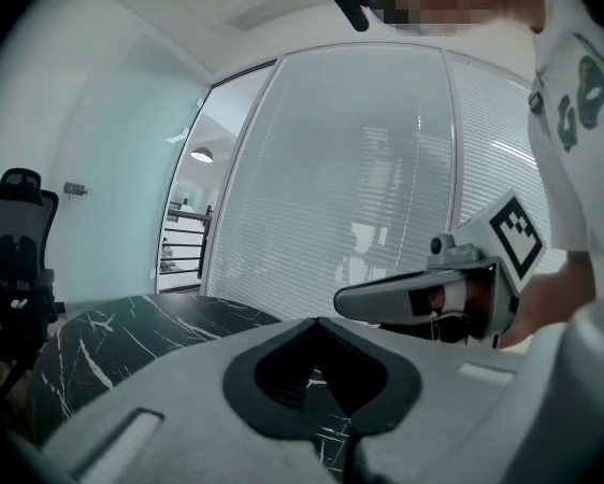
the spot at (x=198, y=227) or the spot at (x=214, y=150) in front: the spot at (x=198, y=227)
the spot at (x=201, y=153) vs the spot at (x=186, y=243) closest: the spot at (x=186, y=243)
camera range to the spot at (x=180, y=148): 1.3 m
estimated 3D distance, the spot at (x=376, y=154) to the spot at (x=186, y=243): 2.4 m
